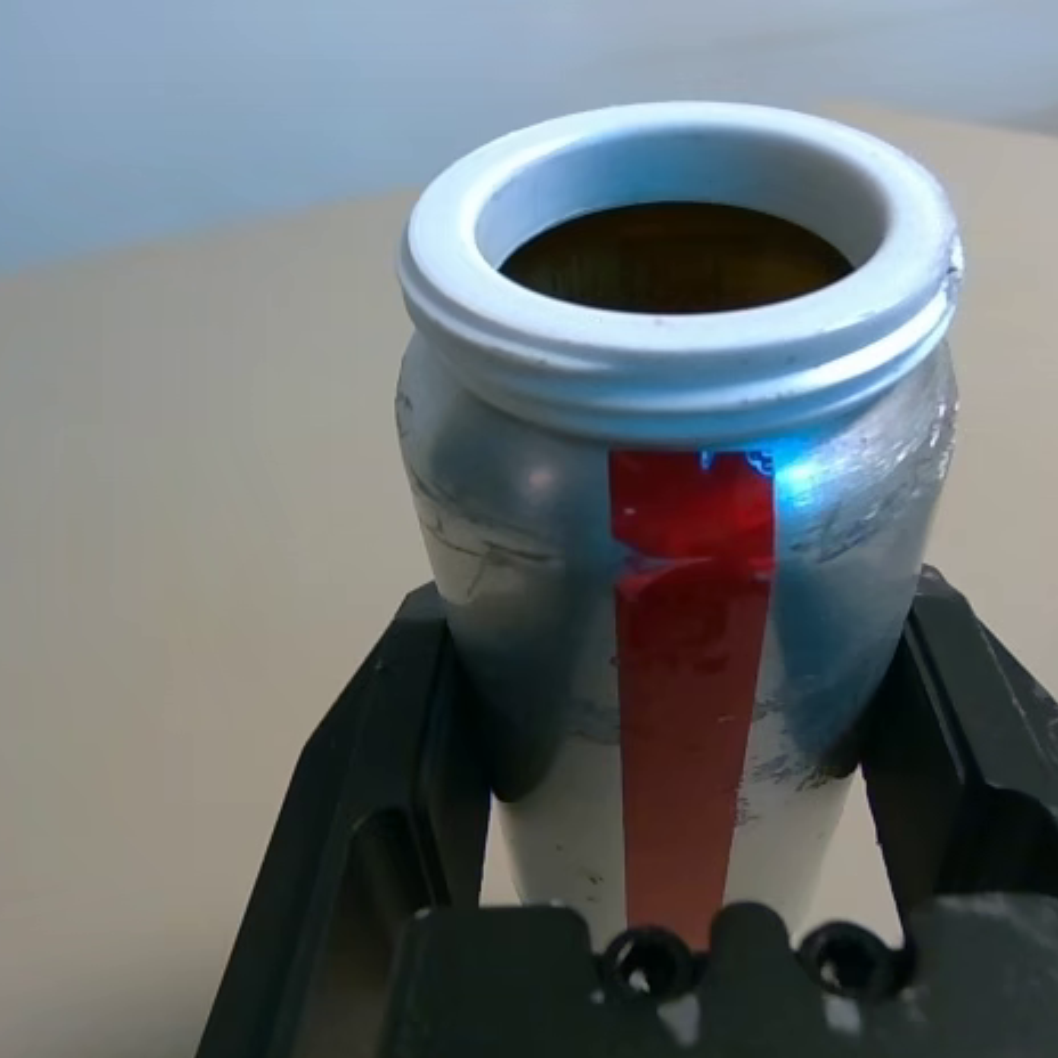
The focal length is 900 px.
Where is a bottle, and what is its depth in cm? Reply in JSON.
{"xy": [671, 525], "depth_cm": 7.2}
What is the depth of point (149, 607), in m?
0.317
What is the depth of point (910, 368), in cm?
7.2
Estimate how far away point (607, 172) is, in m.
0.091
